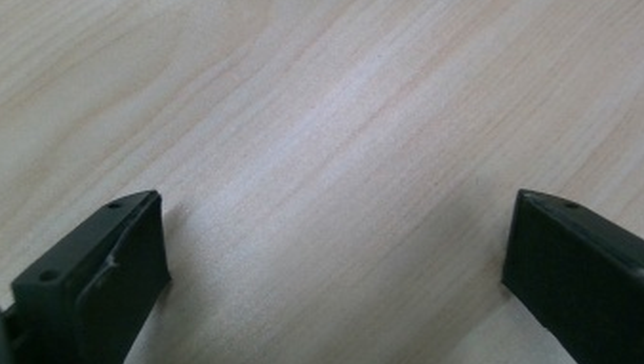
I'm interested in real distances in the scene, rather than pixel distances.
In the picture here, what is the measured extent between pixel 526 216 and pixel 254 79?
7.5 cm

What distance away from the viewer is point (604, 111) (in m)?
0.119

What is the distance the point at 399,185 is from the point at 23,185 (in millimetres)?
97

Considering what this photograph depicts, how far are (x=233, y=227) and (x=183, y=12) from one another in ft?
0.213

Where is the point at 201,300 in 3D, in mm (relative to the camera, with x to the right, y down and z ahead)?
(-29, 29, 98)

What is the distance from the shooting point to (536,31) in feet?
0.406

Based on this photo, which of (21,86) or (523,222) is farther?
(21,86)

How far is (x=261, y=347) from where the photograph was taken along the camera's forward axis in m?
0.096

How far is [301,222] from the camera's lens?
0.105 m

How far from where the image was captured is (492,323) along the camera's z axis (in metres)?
0.102

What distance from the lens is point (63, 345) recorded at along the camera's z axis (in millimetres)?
57

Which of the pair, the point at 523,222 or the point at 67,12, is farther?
the point at 67,12

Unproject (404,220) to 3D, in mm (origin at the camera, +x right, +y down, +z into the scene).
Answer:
(21, 10, 107)

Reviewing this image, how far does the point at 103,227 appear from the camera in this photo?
6.9cm

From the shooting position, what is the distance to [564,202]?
0.273 ft

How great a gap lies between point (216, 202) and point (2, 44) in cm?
7.8

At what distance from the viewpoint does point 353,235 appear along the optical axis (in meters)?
0.105

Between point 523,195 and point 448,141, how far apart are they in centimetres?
3.1

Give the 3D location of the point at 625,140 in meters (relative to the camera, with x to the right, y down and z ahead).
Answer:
(0.082, -0.011, 0.117)

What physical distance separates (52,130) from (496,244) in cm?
12.0
